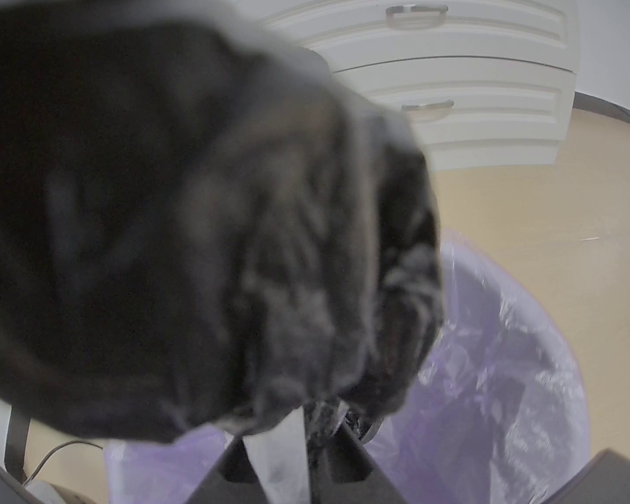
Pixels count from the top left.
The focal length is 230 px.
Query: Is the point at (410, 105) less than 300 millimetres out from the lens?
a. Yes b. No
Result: b. No
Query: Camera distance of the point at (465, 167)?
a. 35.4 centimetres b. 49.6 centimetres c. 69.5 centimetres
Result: b. 49.6 centimetres
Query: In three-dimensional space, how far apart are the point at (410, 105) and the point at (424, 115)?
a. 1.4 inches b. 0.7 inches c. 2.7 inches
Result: a. 1.4 inches
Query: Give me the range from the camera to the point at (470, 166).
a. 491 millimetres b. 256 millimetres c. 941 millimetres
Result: a. 491 millimetres
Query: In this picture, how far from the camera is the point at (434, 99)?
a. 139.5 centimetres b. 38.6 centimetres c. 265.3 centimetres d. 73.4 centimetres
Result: b. 38.6 centimetres
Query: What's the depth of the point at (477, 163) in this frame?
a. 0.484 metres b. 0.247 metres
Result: a. 0.484 metres
